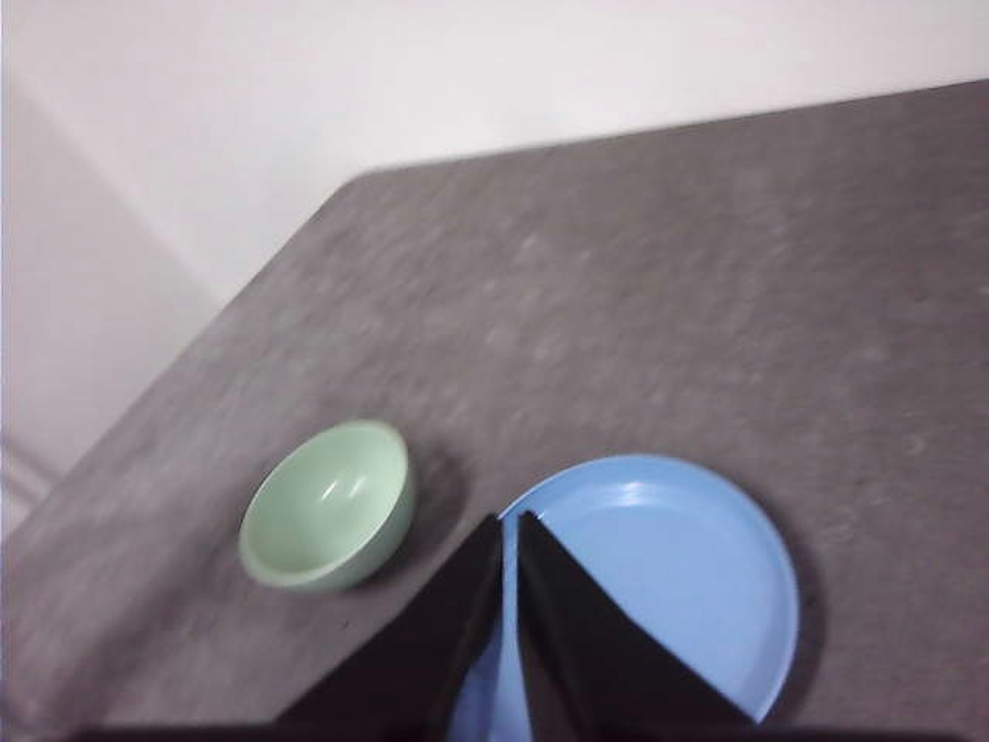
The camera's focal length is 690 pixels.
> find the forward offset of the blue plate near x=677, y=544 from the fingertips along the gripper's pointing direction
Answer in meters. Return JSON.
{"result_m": 0.252}
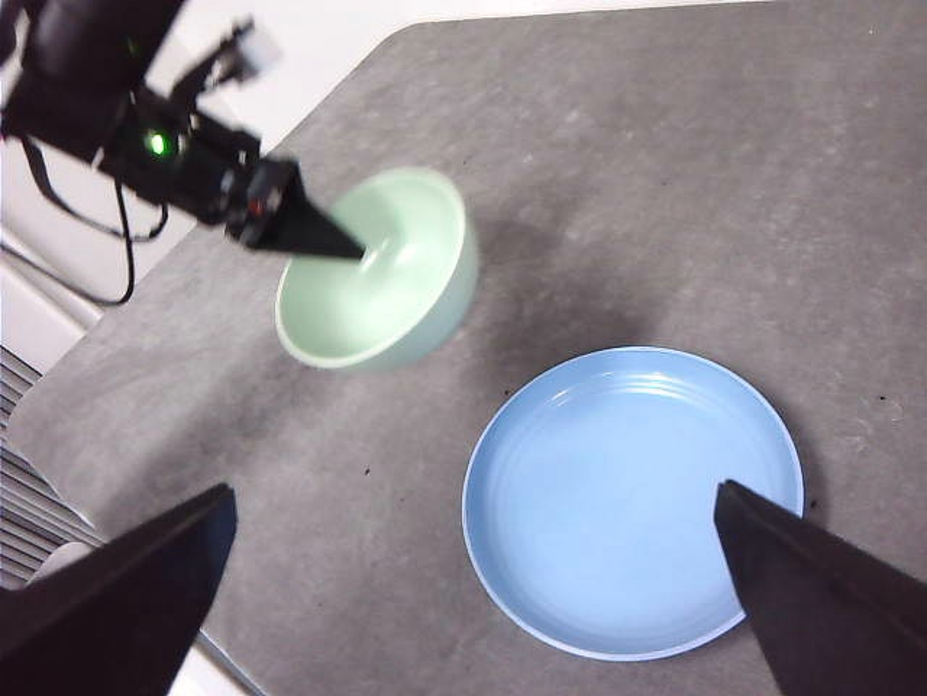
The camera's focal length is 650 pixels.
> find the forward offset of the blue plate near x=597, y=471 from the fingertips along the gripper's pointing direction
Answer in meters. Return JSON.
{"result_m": 0.255}
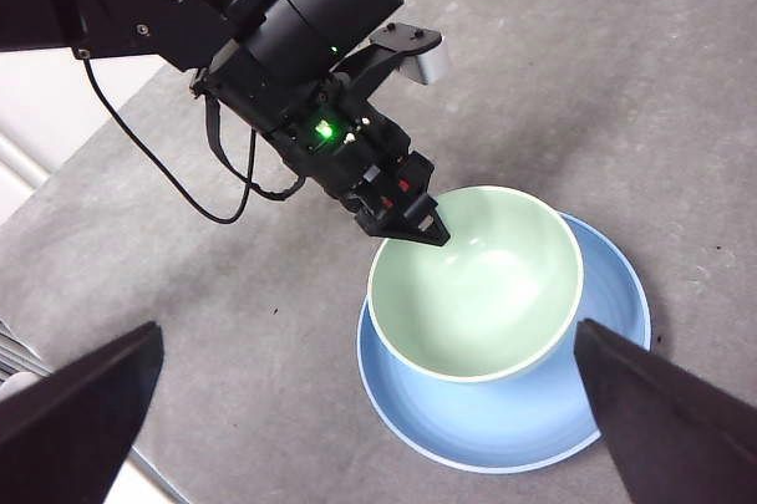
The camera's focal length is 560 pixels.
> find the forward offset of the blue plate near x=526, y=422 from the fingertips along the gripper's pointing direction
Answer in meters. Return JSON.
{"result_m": 0.179}
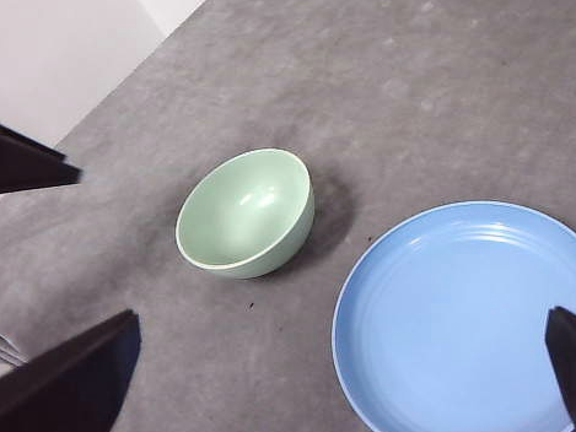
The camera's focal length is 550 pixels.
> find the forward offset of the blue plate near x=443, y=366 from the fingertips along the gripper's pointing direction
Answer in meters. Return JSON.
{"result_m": 0.218}
